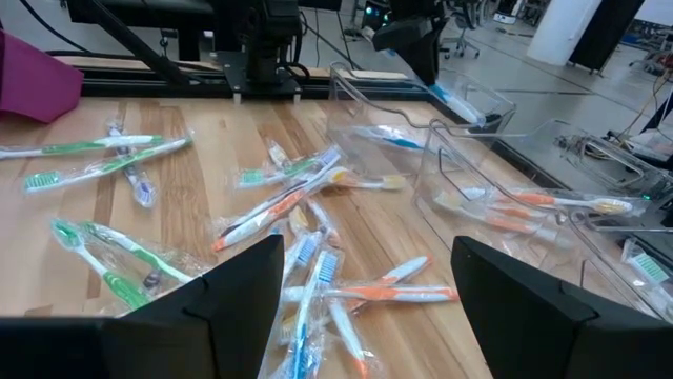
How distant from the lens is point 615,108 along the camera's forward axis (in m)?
4.28

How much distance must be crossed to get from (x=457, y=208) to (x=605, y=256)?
18.4 cm

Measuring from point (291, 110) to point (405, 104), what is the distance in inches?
10.17

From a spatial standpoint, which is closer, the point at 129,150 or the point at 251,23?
the point at 129,150

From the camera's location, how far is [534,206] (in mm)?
394

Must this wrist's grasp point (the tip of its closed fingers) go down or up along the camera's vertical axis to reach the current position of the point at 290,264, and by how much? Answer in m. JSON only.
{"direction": "down", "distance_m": 0.045}

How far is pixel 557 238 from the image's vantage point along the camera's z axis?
43.0 centimetres

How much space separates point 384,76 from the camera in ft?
2.75

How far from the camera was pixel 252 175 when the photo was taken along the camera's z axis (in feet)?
1.18

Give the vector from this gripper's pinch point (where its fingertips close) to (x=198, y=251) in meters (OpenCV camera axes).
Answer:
(-0.138, 0.037, 0.206)

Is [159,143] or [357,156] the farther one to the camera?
[357,156]

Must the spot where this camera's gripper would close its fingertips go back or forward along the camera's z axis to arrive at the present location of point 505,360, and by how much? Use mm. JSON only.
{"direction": "back", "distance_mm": 30}

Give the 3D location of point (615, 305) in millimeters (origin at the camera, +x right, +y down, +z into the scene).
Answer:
(52, 22, 64)

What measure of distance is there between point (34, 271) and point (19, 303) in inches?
1.20

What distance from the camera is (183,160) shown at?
1.390 feet

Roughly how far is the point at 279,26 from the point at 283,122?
14.6 cm

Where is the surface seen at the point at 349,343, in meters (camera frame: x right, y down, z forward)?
(0.010, 0.115, 0.257)

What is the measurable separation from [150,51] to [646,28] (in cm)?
675.8

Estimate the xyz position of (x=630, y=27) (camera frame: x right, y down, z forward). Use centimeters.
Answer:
(434.0, -240.6, 502.1)

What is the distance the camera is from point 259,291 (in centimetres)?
8.2

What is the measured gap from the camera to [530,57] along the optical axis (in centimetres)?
551.1

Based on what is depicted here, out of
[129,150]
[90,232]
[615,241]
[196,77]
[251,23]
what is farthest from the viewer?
[196,77]

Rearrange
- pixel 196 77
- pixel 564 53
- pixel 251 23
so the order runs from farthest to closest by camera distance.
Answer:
pixel 564 53 > pixel 196 77 > pixel 251 23

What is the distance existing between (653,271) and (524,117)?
363.7 centimetres

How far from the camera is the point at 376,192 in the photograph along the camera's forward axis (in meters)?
0.45

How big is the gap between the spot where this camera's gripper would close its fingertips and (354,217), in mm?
288

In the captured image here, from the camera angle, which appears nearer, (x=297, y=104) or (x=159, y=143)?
(x=159, y=143)
